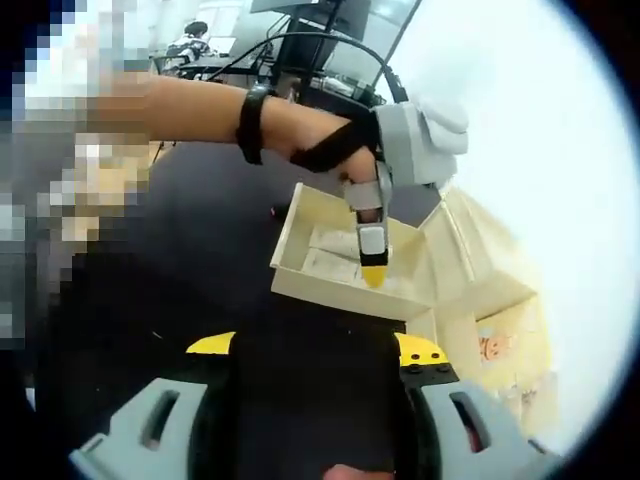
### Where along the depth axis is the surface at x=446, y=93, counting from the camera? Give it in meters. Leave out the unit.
0.601

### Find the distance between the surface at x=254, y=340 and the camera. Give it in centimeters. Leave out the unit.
18.3

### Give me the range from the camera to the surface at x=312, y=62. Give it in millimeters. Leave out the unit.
767

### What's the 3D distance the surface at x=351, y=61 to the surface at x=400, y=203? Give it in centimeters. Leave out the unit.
221.9

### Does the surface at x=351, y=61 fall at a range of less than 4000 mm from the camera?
yep

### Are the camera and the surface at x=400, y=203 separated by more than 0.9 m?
nope

